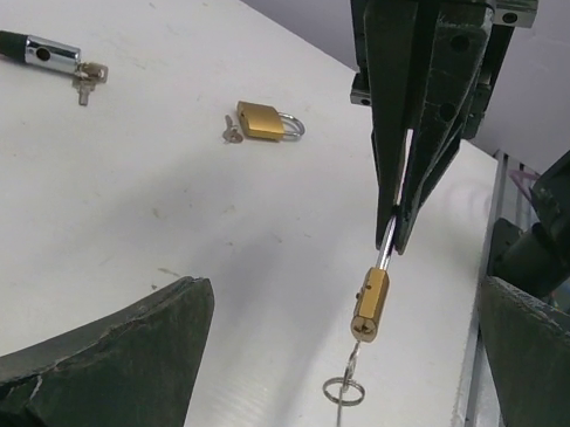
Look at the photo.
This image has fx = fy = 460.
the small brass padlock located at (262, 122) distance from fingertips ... 36 cm
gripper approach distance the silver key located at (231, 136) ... 28 cm
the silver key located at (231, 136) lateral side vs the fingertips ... left
